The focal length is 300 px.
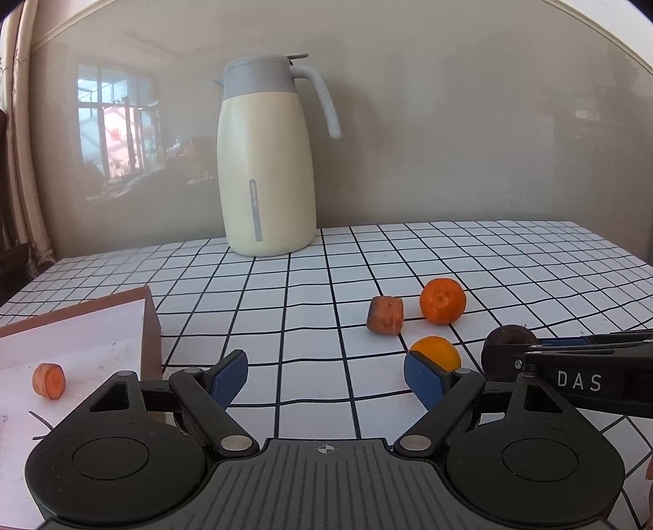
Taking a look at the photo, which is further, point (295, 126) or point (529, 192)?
point (529, 192)

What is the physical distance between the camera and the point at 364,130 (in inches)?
18.17

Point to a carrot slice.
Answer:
(49, 380)

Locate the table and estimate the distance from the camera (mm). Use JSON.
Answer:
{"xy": [531, 261], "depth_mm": 347}

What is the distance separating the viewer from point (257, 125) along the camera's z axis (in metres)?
0.330

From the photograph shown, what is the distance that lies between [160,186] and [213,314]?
1.123 feet

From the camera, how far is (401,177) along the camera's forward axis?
1.632ft

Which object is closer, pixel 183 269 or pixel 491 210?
pixel 183 269

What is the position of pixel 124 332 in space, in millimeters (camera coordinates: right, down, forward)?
(-181, 46, 228)

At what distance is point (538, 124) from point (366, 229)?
0.443 meters

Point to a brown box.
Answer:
(152, 326)

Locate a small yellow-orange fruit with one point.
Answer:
(436, 353)

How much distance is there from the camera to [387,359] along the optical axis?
21.3 cm

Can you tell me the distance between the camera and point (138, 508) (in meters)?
0.035

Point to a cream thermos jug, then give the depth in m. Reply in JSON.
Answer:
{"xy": [267, 163], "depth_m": 0.349}

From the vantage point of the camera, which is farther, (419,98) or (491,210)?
(491,210)

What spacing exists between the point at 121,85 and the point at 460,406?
657 millimetres

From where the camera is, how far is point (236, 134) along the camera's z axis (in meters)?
0.335

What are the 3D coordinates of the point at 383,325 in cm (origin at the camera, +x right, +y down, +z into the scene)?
(4.3, 3.4, 22.8)

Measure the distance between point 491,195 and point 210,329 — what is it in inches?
21.24

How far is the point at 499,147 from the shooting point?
47.5 cm

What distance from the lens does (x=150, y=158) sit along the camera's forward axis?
0.452 m
